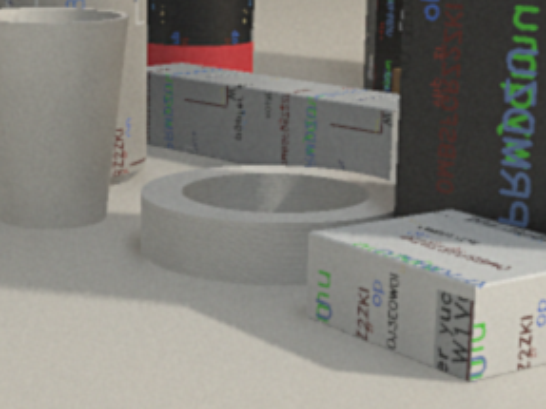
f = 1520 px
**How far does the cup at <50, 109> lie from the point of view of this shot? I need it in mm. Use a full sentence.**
The cup at <50, 109> lies at roughly 628 millimetres from the camera.

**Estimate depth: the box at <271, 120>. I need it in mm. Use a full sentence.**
The box at <271, 120> lies at roughly 774 millimetres from the camera.

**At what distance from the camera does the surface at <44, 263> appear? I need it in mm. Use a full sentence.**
The distance from the camera to the surface at <44, 263> is 591 millimetres.

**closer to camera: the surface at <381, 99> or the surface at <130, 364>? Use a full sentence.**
Weighing the surface at <381, 99> against the surface at <130, 364> for camera distance, the nearer is the surface at <130, 364>.

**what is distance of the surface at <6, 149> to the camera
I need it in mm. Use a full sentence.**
Looking through the camera, the surface at <6, 149> is about 639 millimetres away.

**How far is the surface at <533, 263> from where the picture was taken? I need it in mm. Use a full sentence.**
In camera coordinates, the surface at <533, 263> has a depth of 486 millimetres.

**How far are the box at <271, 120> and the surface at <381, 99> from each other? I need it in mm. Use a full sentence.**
Going straight from the box at <271, 120> to the surface at <381, 99> covers 60 millimetres.

